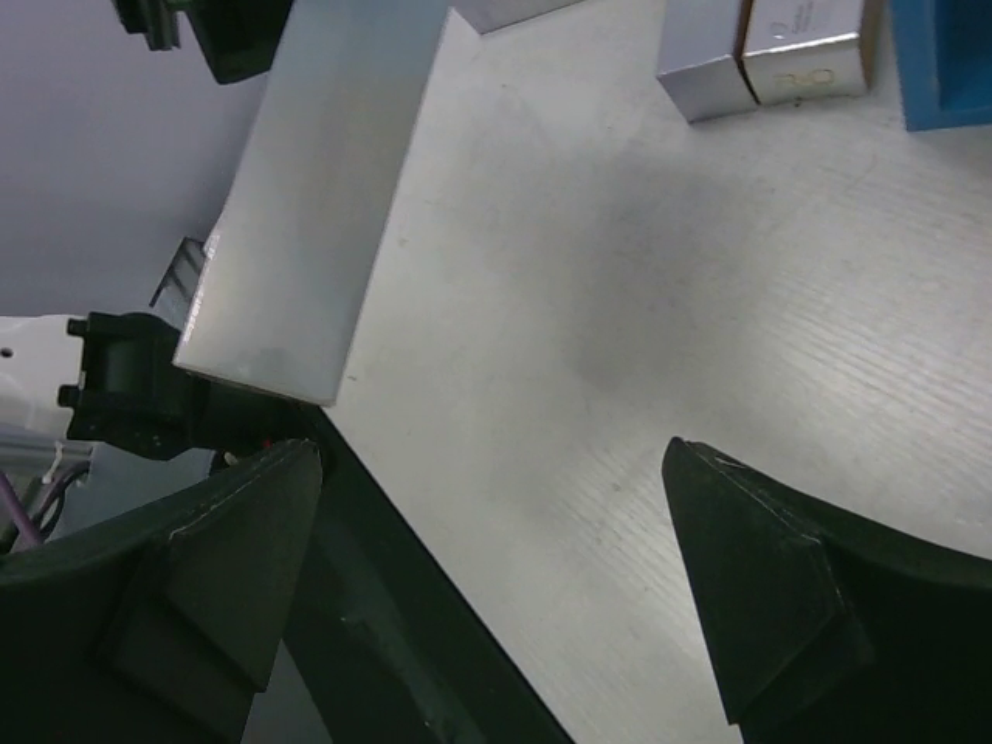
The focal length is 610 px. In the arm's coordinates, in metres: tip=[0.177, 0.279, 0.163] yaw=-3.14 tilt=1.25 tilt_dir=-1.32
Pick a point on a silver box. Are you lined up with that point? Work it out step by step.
Silver box: at (811, 47)
Spot straight below the gripper: (702, 497)
Gap right in the picture: about 0.077 m
Gap up in the picture: about 0.180 m
Picture right, in the arm's axes = (cos(yaw), sin(yaw)) = (cos(-3.14), sin(-3.14)) = (-1.000, -0.002)
Picture up, in the arm's axes = (-sin(yaw), cos(yaw)) = (0.002, -1.000)
Move = gap right * picture right + gap up * picture up = 0.077 * (-1.000, -0.002) + 0.180 * (0.002, -1.000) = (-0.077, -0.180) m
Target = tip + move = (0.177, 0.279) + (-0.077, -0.180) = (0.100, 0.099) m
Distance to move = sqrt((-0.077)^2 + (-0.180)^2) = 0.196 m
Lined up (within 0.02 m)? 0.196 >= 0.02, so no
